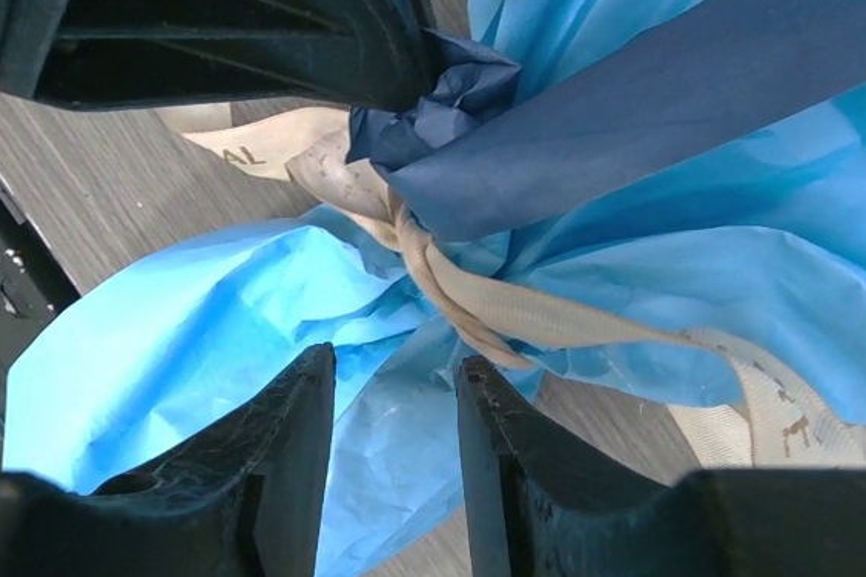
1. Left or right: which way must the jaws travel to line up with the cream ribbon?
right
